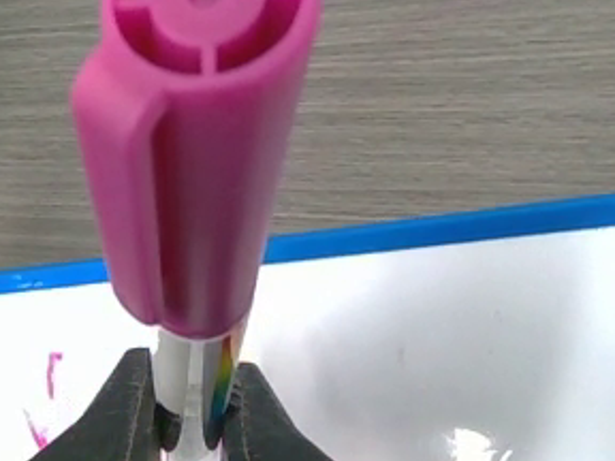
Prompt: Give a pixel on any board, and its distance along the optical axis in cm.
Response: [590, 346], 15.7 cm

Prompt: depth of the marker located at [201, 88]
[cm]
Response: 4.9

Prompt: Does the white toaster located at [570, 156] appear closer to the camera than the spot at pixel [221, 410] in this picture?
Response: Not in frame

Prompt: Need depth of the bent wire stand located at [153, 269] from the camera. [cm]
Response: Not in view

